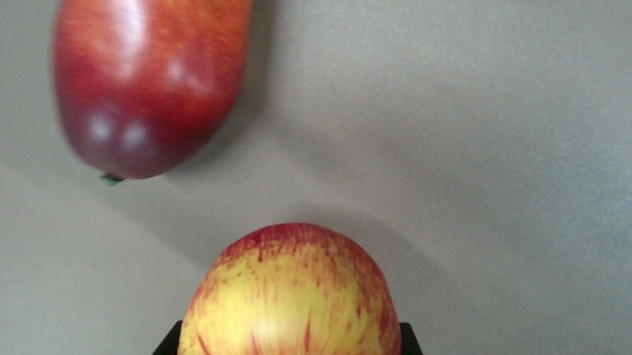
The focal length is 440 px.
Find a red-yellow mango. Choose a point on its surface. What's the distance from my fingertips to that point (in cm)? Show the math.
Where the fingertips would meet: pixel (292, 354), depth: about 16.4 cm
Red-yellow mango: pixel (154, 40), depth: about 13.5 cm
Forward = object depth - fingertip depth = 13.5 - 16.4 = -2.9 cm
Right of the fingertips: about -4.1 cm
Down from the fingertips: about -10.9 cm
Straight-line distance = sqrt(forward^2 + right^2 + down^2) = sqrt((-2.9)^2 + (-4.1)^2 + (-10.9)^2) = 12.0 cm
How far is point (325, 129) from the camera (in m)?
0.191
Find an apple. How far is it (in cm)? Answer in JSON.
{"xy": [290, 342], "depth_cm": 10.8}
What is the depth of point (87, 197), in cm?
21.8
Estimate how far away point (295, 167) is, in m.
0.198
